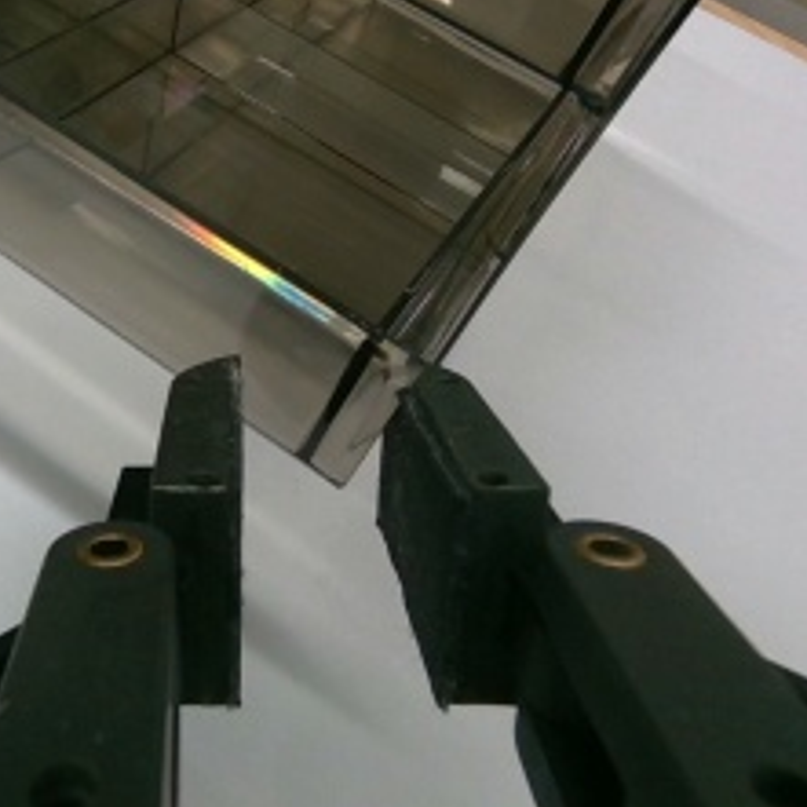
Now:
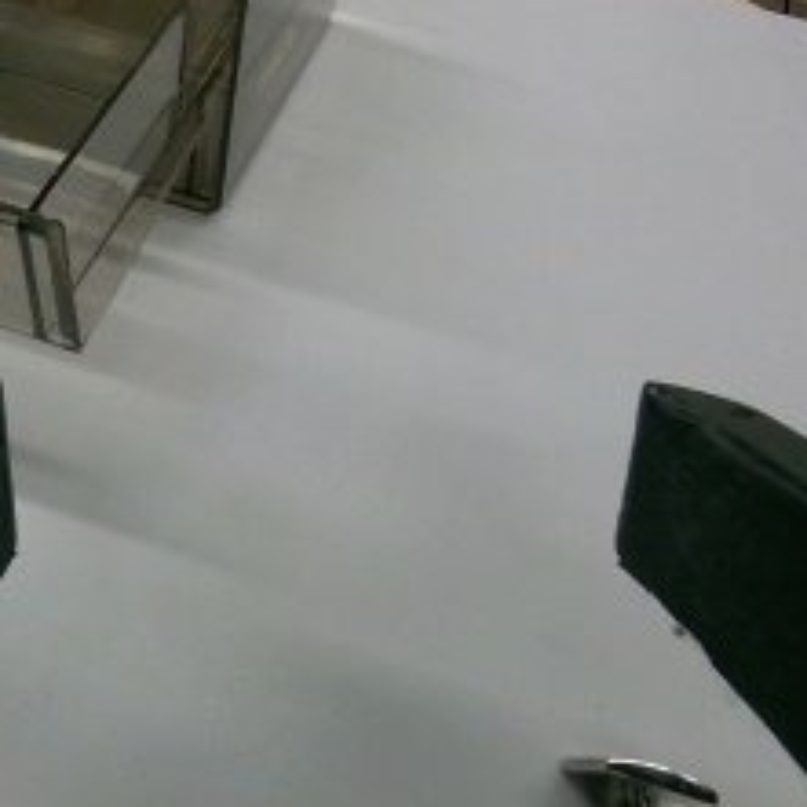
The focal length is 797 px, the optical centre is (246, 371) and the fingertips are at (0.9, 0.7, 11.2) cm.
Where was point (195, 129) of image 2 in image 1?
[475, 286]
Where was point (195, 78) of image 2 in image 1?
[498, 242]
